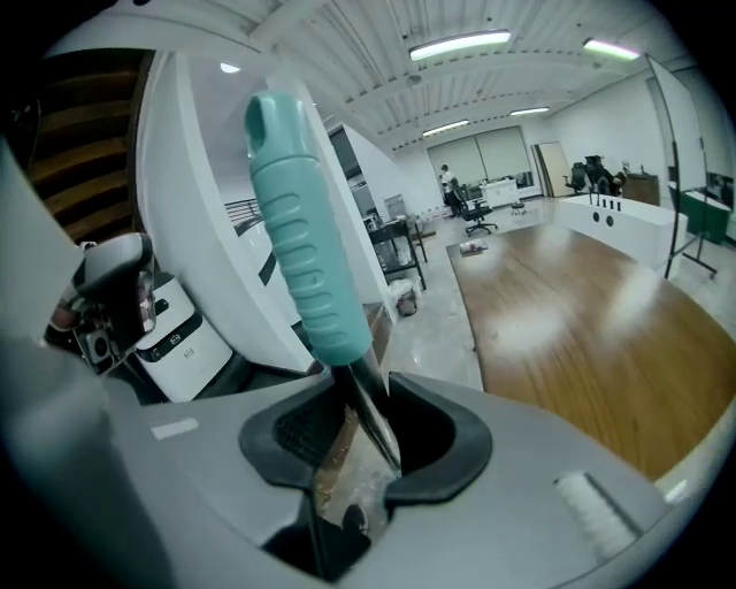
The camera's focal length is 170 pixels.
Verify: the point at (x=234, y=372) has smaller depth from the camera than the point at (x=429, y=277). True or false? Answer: True
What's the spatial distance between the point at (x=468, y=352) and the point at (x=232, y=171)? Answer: Approximately 8.465 m
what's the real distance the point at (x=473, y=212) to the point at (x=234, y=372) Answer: Approximately 4.012 m
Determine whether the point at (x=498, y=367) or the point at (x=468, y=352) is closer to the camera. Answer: The point at (x=498, y=367)
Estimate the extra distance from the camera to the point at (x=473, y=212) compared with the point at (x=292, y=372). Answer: Approximately 1.869 m
